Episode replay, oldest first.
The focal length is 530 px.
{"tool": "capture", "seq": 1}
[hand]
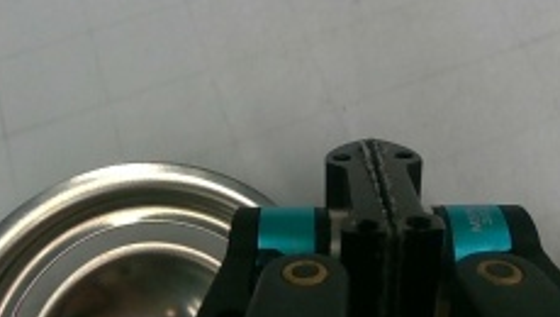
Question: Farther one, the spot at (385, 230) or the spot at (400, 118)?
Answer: the spot at (400, 118)

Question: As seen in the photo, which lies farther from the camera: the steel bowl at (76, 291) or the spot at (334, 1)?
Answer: the spot at (334, 1)

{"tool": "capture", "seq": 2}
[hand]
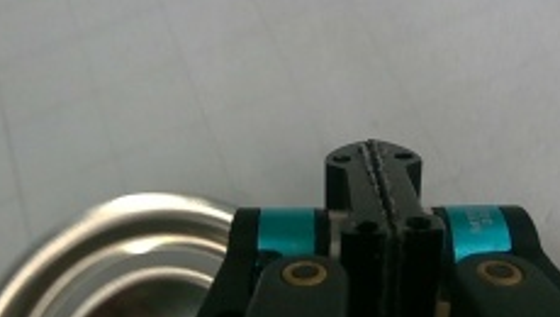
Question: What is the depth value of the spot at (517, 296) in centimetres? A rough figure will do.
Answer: 6 cm

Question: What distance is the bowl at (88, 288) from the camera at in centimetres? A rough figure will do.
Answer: 10 cm

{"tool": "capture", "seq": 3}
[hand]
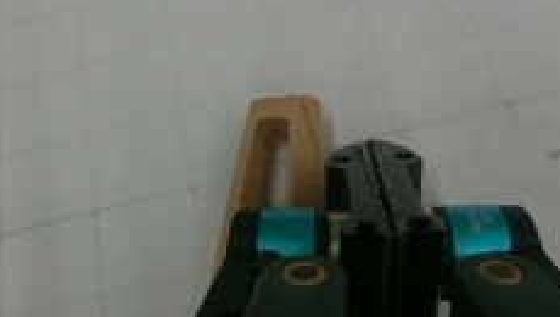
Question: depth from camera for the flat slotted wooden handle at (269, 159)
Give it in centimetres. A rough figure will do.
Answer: 11 cm

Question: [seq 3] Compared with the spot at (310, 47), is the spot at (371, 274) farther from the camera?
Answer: nope

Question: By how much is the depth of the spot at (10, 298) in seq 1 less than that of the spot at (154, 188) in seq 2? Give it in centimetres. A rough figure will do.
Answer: 3 cm

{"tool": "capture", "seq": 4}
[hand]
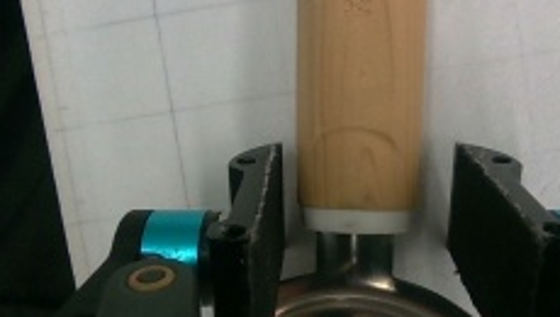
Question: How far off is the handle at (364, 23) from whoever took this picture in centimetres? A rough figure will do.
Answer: 8 cm

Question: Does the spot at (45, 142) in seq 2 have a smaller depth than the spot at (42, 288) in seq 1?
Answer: nope

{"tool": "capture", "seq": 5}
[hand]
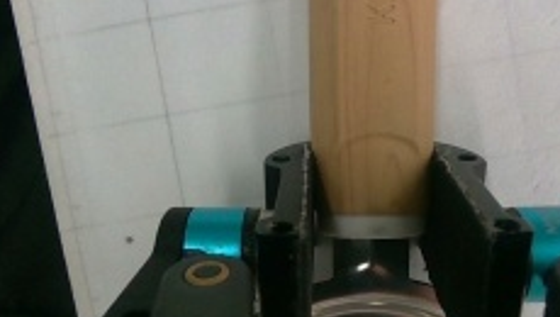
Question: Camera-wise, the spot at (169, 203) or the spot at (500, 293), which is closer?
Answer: the spot at (500, 293)

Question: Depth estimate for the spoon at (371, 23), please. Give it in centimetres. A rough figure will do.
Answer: 8 cm

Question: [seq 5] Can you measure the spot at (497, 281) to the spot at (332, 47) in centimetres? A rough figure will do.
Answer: 4 cm

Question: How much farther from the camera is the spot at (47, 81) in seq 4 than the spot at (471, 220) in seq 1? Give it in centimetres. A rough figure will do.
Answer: 4 cm

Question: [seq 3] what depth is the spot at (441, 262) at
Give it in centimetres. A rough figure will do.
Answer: 7 cm

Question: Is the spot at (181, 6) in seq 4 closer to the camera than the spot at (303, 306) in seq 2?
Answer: nope

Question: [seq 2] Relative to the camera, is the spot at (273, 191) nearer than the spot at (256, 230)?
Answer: nope

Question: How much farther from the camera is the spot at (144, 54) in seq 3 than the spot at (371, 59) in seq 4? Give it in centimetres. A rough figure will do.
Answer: 5 cm

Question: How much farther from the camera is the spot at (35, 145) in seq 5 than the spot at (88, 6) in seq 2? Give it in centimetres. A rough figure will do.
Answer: 3 cm

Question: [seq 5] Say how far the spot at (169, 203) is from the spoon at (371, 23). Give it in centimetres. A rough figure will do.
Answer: 6 cm

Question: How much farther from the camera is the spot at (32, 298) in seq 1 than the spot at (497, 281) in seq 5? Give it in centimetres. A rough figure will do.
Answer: 3 cm

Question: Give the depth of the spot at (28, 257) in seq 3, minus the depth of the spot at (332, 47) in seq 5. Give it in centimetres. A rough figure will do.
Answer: 4 cm

